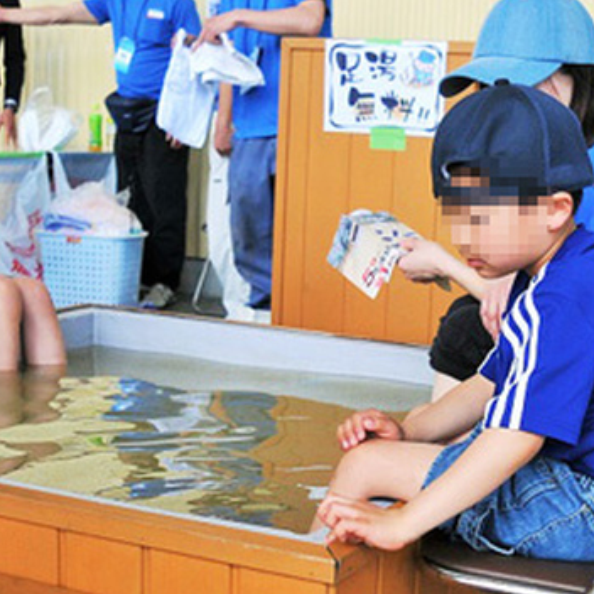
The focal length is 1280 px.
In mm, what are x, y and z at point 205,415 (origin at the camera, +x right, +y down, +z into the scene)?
(-208, 270, 2896)

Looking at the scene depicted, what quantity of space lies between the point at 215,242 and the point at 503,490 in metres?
4.57

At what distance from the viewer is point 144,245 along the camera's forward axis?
251 inches

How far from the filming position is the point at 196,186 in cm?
682

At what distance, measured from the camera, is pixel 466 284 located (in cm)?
235

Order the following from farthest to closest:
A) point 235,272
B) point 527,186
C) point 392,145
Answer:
point 235,272 → point 392,145 → point 527,186

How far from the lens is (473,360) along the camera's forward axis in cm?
241

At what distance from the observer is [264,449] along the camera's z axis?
2606 mm

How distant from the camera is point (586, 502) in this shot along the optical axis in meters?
1.66

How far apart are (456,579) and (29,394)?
165 centimetres

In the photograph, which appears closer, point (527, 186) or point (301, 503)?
point (527, 186)

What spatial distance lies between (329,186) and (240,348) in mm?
696

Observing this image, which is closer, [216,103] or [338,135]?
[338,135]

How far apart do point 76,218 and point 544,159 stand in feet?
12.9

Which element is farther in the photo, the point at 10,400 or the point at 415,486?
the point at 10,400

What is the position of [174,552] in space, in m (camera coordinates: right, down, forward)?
(-0.15, 0.32, 1.60)

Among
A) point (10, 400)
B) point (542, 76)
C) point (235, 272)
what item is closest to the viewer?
point (542, 76)

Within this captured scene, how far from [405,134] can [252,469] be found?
159 cm

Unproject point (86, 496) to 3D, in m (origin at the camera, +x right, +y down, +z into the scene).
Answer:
(-0.28, 0.27, 1.73)

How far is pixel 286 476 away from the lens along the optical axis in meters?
2.39

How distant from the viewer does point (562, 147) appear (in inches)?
63.6

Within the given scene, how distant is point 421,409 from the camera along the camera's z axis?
2.14 metres

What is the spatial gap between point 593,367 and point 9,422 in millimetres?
1540
